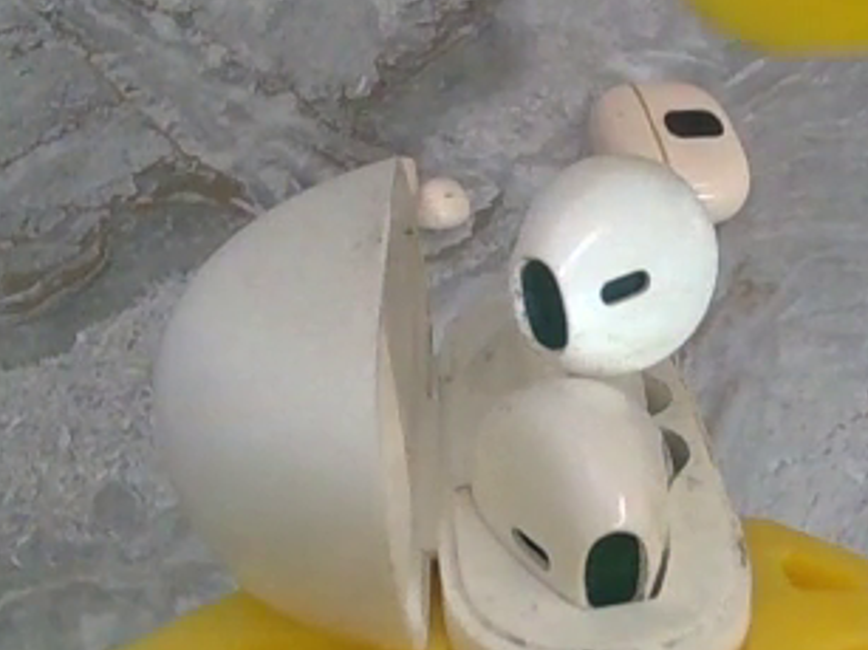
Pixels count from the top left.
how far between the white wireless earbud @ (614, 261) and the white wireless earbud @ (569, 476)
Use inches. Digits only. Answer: 0.6
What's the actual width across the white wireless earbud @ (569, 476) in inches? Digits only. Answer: 0.5
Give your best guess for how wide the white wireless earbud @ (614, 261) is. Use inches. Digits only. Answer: 0.5
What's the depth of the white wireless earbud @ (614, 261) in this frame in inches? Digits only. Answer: 2.9
